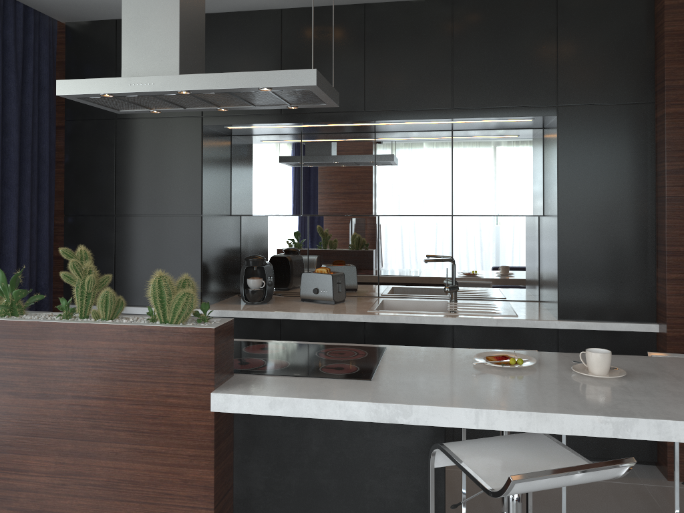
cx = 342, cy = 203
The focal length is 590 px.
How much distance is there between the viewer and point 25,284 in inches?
135

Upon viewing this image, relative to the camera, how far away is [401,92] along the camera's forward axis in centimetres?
336

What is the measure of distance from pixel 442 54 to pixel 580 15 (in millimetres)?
759

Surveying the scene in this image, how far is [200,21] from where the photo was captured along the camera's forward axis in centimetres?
252

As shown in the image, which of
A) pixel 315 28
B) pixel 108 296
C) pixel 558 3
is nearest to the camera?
pixel 108 296

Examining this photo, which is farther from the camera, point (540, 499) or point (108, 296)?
point (540, 499)

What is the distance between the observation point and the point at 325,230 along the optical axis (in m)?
4.12

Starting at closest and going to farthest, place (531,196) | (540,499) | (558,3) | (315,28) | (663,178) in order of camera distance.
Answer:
(540,499) < (663,178) < (558,3) < (315,28) < (531,196)

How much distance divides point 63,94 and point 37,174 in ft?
4.90

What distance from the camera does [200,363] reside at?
6.38 feet

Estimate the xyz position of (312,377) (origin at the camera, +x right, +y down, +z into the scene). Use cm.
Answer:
(-10, 61, 208)

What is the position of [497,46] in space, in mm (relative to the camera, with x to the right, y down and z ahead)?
(864, -872, 3267)

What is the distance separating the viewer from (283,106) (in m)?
2.55

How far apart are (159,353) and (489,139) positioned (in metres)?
2.51

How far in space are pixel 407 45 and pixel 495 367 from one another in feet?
6.25

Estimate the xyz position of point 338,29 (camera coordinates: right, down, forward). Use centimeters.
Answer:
(-2, -102, 343)

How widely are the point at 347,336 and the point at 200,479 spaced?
1.55 meters

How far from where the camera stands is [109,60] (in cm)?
369

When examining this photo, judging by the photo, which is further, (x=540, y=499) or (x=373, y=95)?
(x=373, y=95)

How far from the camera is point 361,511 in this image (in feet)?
6.62

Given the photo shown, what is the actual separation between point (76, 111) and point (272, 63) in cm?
131

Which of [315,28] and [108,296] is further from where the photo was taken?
[315,28]

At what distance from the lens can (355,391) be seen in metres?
1.92
